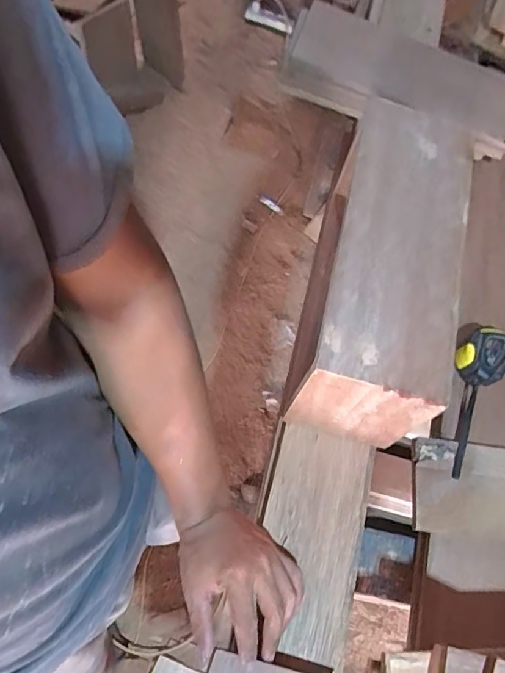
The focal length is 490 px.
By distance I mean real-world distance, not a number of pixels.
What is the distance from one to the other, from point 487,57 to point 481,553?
0.766 m

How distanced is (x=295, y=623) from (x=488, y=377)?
372mm

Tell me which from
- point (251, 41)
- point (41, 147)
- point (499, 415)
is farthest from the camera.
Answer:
point (251, 41)

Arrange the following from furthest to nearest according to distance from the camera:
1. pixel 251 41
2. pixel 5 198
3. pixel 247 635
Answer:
pixel 251 41, pixel 247 635, pixel 5 198

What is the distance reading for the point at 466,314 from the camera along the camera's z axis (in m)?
0.660

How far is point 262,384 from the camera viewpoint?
144.0cm

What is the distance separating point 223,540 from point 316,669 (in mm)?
170

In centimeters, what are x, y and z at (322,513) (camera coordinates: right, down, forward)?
(7.9, 20.1, 50.9)

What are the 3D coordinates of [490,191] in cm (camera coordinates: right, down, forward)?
(35.5, -20.0, 76.6)

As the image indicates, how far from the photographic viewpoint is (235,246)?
5.387ft

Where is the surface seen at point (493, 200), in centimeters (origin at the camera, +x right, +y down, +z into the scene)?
(35.7, -18.7, 75.8)

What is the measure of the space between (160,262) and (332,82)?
49.8 cm

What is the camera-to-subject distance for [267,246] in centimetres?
167.7

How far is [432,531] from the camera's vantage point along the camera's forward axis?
0.517 meters

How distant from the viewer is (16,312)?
0.228 m

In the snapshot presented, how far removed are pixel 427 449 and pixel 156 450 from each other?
326 millimetres

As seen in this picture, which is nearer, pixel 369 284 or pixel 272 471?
pixel 369 284

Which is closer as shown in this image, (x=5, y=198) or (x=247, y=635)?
(x=5, y=198)

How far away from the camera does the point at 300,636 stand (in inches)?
17.50

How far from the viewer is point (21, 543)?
25.4 cm

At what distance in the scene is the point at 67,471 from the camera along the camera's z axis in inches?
11.63

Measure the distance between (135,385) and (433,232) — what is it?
327 millimetres

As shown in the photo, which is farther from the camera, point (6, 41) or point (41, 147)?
point (41, 147)
